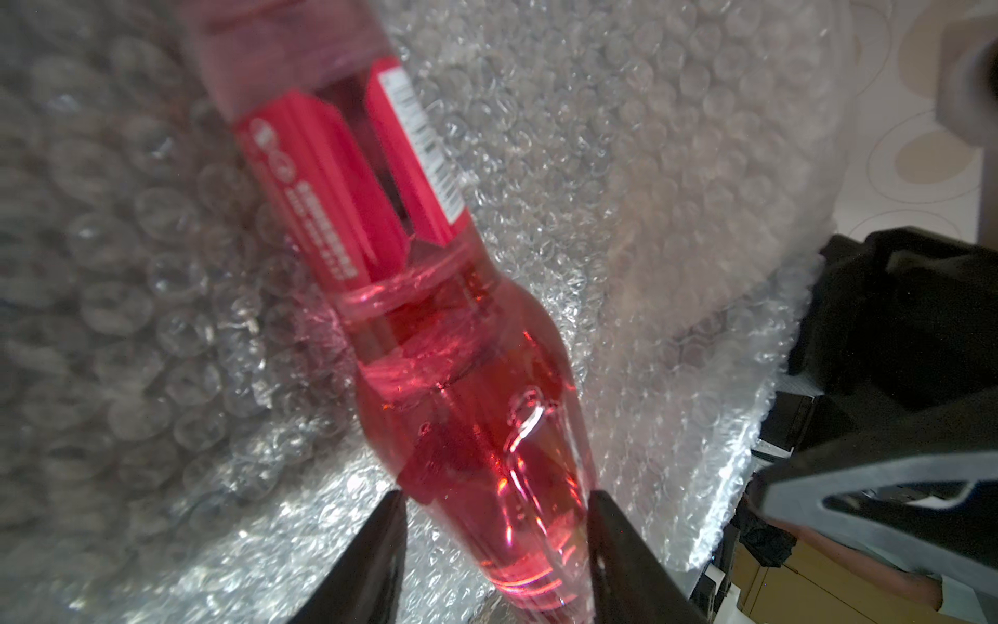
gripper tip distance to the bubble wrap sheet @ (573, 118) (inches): 5.0
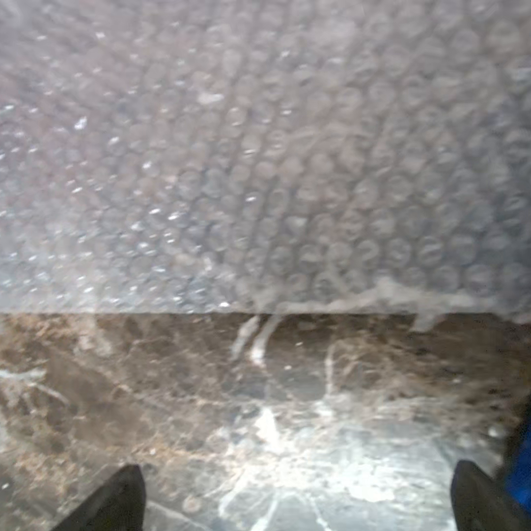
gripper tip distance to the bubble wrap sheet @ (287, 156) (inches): 3.9
